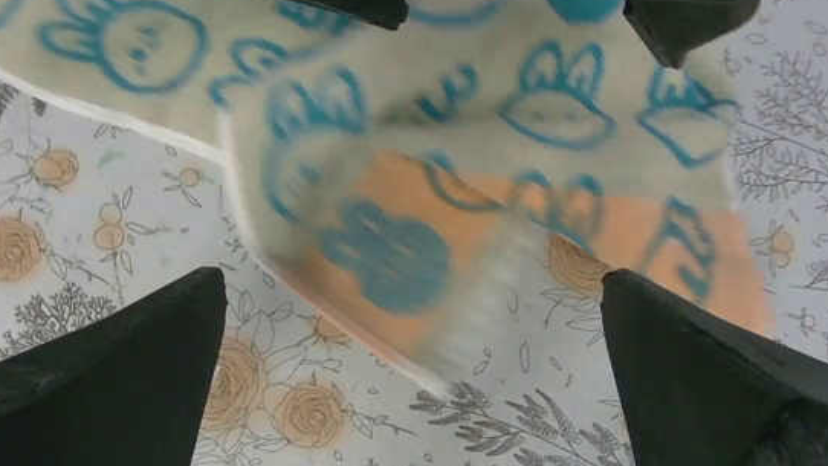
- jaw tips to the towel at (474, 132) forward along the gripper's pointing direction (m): 0.131
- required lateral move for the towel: right
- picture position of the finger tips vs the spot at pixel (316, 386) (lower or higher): higher
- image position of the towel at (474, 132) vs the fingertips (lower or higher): higher
